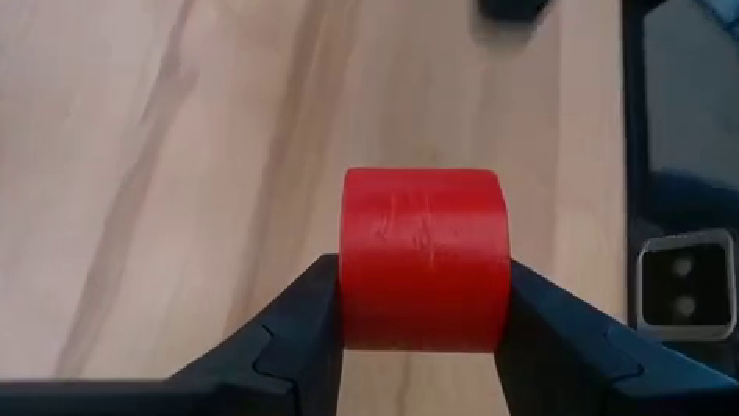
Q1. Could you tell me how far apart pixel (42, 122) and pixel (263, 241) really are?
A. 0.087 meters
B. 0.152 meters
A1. A

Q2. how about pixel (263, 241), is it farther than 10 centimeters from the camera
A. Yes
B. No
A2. A

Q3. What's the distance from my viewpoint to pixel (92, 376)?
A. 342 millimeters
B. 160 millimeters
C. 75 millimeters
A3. B

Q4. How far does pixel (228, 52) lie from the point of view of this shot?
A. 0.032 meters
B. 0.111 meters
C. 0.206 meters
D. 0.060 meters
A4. C

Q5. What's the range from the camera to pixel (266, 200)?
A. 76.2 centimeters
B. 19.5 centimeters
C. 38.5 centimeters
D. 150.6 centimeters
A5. B

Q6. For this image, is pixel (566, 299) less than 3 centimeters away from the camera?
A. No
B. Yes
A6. A

